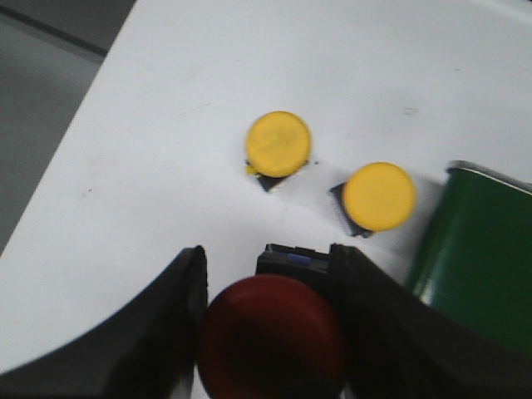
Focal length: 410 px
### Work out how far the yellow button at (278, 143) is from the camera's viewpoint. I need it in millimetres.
231 millimetres

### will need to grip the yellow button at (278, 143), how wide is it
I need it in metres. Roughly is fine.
0.04 metres

